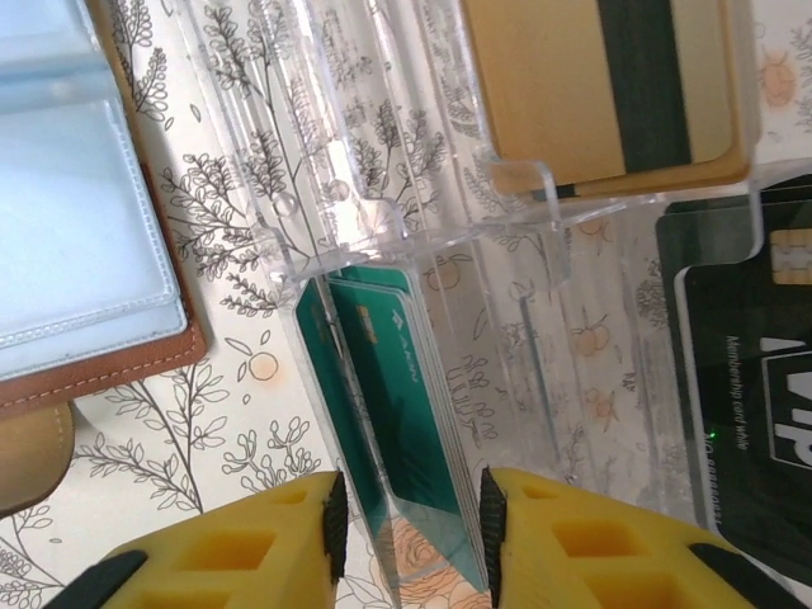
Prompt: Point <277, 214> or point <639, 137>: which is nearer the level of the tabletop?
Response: point <277, 214>

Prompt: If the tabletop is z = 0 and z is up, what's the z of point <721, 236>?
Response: about 9.1 cm

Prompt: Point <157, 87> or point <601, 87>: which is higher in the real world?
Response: point <601, 87>

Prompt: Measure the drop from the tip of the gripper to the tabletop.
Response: about 7.7 cm

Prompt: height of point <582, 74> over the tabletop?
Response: about 7.5 cm

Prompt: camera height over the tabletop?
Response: about 15.9 cm

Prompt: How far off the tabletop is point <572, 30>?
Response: about 7.5 cm

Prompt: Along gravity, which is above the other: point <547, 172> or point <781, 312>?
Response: point <781, 312>

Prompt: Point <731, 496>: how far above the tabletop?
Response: about 7.8 cm

